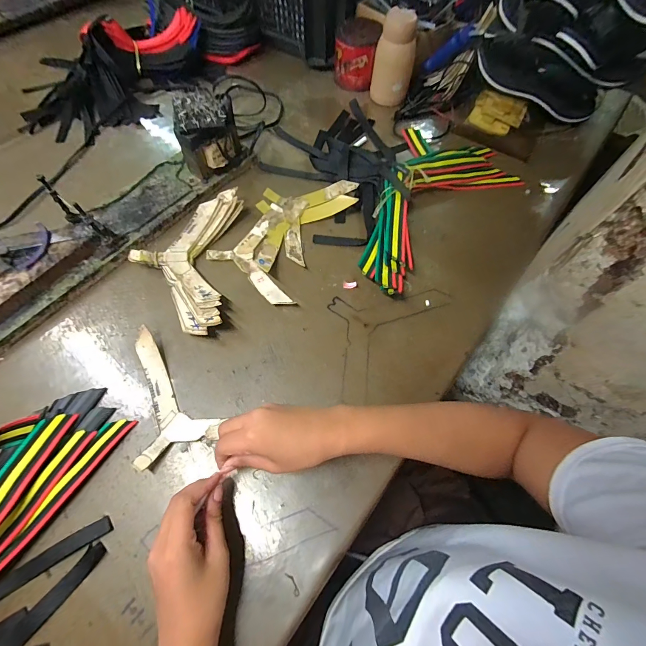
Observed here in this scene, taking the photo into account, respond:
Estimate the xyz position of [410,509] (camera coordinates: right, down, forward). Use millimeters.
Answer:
(122, 261, 452)

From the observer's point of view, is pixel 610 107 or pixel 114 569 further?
pixel 610 107

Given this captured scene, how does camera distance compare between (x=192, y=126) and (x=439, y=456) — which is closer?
(x=439, y=456)

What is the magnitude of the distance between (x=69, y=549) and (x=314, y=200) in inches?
21.39

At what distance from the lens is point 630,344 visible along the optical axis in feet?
0.98

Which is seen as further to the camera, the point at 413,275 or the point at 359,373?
the point at 413,275

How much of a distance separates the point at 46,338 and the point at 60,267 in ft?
0.32

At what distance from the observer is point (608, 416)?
380 millimetres

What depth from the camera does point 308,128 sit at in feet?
2.10

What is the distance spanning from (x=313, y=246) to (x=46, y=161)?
52.3cm

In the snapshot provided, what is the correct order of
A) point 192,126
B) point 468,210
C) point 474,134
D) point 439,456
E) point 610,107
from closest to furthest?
point 439,456 < point 192,126 < point 468,210 < point 474,134 < point 610,107

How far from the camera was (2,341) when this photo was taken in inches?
16.28

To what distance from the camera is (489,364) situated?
1.680 feet

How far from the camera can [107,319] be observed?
445mm

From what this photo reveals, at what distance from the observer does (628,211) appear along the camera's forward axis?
0.24 meters

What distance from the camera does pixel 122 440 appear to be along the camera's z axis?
0.37 meters

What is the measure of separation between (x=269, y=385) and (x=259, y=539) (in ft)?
0.53

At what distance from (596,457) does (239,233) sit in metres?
0.51

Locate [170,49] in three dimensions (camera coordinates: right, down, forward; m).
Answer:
(-0.325, -0.581, 0.688)

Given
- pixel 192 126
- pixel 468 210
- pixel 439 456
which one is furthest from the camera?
pixel 468 210

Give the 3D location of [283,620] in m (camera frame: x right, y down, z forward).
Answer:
(-0.037, 0.280, 0.305)

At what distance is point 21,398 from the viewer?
0.39 metres

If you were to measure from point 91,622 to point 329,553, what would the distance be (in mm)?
229
